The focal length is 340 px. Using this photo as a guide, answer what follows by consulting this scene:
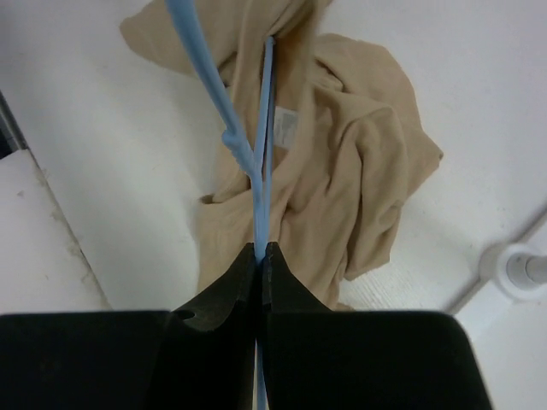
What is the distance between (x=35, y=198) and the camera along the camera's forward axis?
35.9 centimetres

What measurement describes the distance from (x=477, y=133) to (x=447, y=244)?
13.7 cm

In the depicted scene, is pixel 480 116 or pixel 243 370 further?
pixel 480 116

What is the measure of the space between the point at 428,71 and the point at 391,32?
6.6cm

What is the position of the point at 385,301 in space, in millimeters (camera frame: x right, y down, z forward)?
(112, 95, 343)

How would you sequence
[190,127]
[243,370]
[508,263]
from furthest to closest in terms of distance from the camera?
[190,127] > [508,263] > [243,370]

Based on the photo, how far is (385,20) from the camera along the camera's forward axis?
1.365 ft

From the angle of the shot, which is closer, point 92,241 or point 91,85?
point 92,241

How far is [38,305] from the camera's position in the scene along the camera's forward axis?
335mm

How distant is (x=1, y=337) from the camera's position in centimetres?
3.3

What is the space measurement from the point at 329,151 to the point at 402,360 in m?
0.32

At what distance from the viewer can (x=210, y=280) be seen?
1.087 feet

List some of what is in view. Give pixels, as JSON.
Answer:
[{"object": "light-blue hanger", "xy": [258, 163]}, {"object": "white label", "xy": [284, 128]}]

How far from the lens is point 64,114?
0.38 m

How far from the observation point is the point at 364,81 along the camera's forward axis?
0.36 m

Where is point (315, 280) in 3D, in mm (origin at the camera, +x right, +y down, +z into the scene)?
(39, 69, 321)

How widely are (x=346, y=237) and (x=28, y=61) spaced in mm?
420

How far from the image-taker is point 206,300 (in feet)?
0.28
